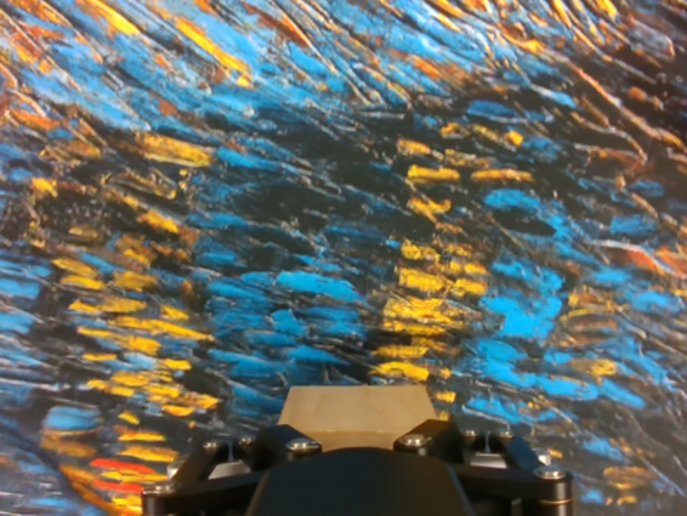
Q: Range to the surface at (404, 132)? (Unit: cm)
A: 29.8cm.
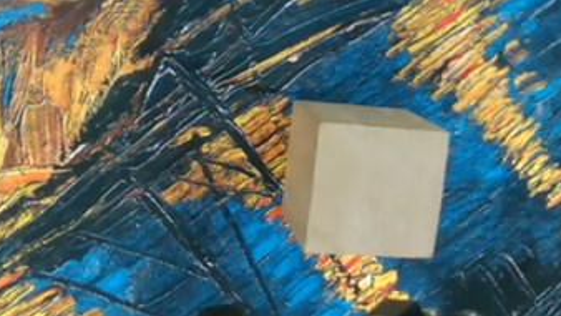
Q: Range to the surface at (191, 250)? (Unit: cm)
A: 37.9cm.
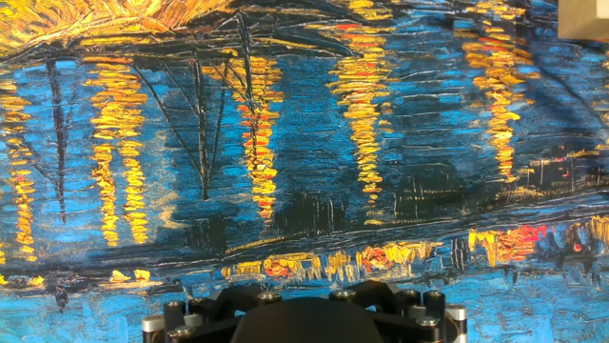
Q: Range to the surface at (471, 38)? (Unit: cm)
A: 44.1cm.
